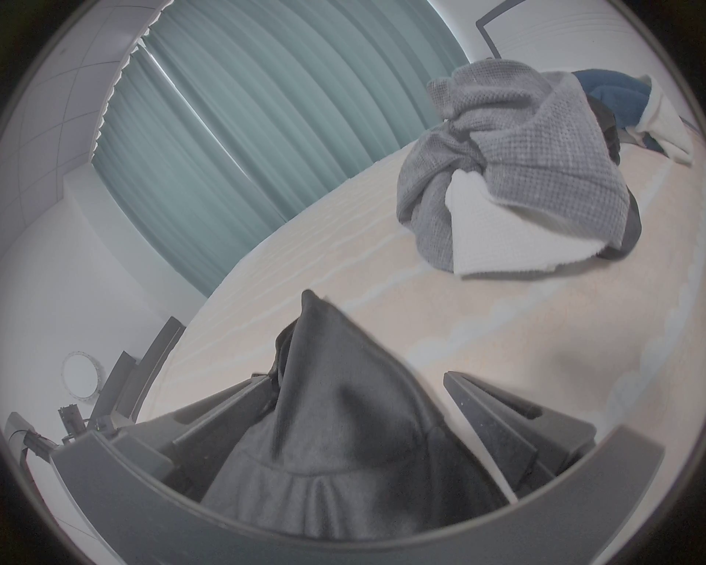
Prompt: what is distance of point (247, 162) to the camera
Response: I'd say 1.147 m.

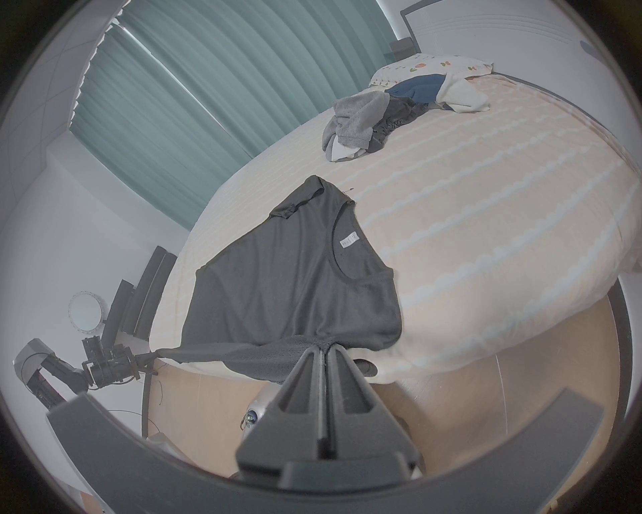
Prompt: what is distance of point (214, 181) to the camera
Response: I'd say 1.754 m.

